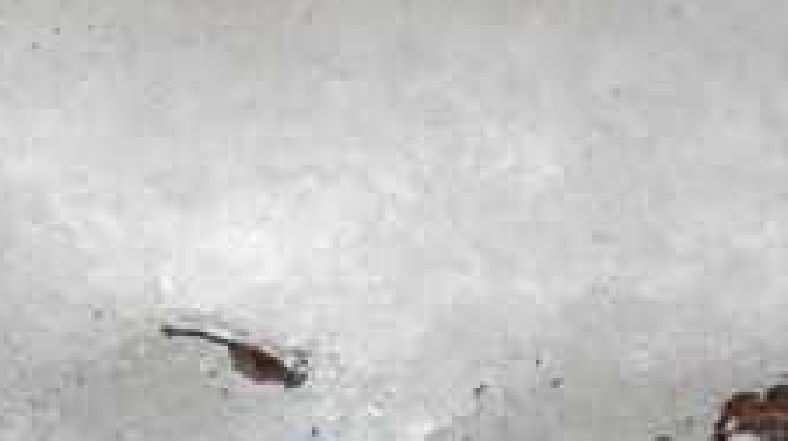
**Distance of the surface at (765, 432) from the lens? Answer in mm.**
About 920 millimetres.

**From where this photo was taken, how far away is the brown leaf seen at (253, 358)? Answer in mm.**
About 922 millimetres.

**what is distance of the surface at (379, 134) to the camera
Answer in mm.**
About 897 millimetres.

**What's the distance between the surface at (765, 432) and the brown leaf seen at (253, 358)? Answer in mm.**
About 129 millimetres.

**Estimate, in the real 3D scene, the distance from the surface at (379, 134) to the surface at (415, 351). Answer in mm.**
About 55 millimetres.

